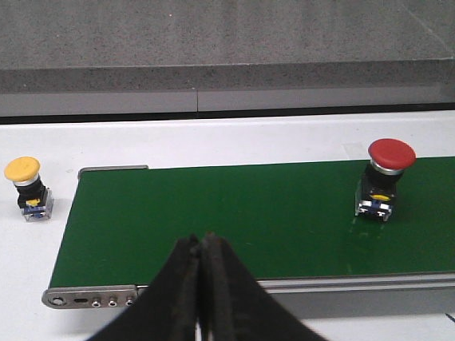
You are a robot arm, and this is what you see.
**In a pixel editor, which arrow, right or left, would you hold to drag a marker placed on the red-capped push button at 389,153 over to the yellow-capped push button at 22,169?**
Left.

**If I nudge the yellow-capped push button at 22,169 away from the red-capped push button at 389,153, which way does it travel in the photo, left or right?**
Left.

